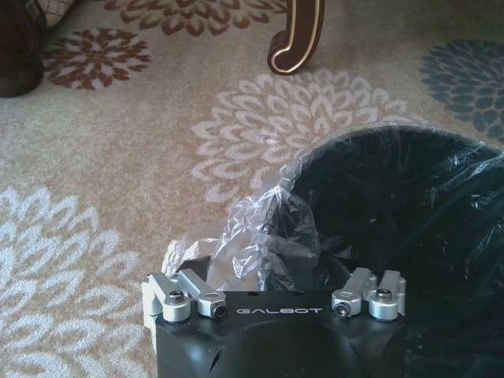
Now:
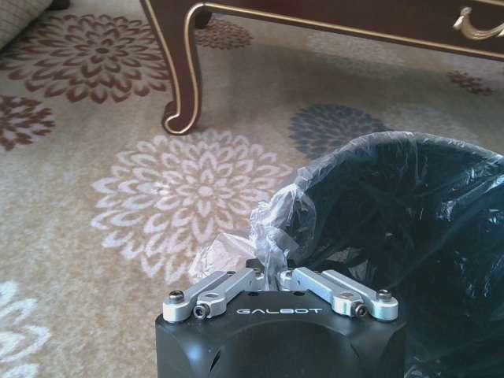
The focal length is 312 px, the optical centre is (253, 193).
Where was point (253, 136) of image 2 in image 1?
[375, 79]
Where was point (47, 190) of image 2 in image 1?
[145, 131]
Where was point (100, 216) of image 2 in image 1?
[201, 164]
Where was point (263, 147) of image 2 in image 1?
[389, 93]
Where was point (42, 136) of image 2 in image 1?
[138, 72]
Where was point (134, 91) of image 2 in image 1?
[232, 23]
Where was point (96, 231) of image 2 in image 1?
[198, 181]
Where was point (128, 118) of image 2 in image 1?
[228, 53]
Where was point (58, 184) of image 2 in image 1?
[156, 126]
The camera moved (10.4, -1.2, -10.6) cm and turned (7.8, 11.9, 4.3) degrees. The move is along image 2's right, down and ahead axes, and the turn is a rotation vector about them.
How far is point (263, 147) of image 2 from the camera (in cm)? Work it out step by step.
In image 1: (389, 93)
Lens distortion: small
Corrected for the turn = (389, 93) rotated by (-7.8, -11.9, -4.3) degrees = (309, 136)
Parallax in x = 309 - 263 = 46 px
Pixels from centre = 309 - 253 = 56 px
Depth = (focal length * move right - pixels from centre * move ahead) / parallax = (312 * 10.4 - 56 * (-10.6)) / 46 = (3244.8 - (-593.6)) / 46 = 3838.4 / 46 = 83.4 cm
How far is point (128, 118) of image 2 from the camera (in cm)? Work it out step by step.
In image 1: (228, 53)
Lens distortion: small
Corrected for the turn = (228, 53) rotated by (-7.8, -11.9, -4.3) degrees = (155, 101)
Parallax in x = 155 - 128 = 27 px
Pixels from centre = 155 - 253 = -98 px
Depth = (focal length * move right - pixels from centre * move ahead) / parallax = (312 * 10.4 - (-98) * (-10.6)) / 27 = (3244.8 - 1038.8) / 27 = 2206 / 27 = 81.7 cm
